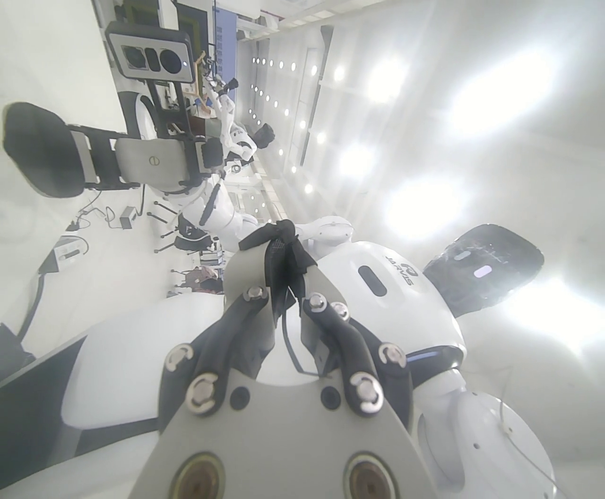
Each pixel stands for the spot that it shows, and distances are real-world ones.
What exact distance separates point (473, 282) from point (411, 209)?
168.52 inches

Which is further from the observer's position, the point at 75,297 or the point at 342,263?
the point at 75,297

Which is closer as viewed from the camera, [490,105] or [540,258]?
[540,258]

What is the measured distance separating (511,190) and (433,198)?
39.79 inches

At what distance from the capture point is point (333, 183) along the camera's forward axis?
5.24m

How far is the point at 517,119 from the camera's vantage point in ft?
9.49

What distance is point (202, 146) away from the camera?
18.1 cm

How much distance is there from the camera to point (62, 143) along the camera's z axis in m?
0.15

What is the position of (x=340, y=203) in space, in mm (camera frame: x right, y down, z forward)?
(1223, -1096, 5191)

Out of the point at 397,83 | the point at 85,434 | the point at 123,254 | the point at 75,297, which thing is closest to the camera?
the point at 85,434

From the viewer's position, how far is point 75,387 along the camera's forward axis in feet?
0.86

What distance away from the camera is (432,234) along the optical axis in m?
4.03

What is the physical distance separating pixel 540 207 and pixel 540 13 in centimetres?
242.8

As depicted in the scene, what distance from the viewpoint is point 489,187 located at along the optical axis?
3228 mm

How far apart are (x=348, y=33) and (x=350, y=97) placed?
119.4 cm

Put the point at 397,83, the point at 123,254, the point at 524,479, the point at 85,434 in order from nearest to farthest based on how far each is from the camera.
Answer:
1. the point at 524,479
2. the point at 85,434
3. the point at 123,254
4. the point at 397,83

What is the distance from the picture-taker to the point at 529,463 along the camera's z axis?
0.25 m

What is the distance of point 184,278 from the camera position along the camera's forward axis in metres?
3.76

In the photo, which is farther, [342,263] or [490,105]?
[490,105]

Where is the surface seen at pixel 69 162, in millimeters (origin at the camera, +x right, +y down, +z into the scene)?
(-160, -61, 152)

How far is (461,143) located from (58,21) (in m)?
4.61

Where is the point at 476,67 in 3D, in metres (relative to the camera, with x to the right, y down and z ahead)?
(2.782, -2.710, 3.166)

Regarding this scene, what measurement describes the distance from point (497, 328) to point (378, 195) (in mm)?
3050
